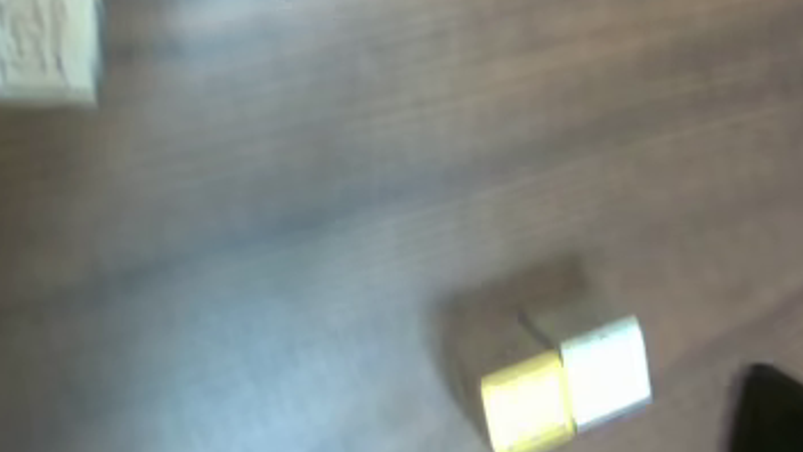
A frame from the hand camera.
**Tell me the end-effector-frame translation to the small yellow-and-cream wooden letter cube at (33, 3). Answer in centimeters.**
7.4 cm to the left, 2.3 cm up and 10.6 cm forward

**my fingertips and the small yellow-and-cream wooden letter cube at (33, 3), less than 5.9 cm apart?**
No

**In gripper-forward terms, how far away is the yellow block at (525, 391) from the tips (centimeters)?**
11.4 cm

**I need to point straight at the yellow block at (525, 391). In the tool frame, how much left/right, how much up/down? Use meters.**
0.063 m to the right and 0.111 m down

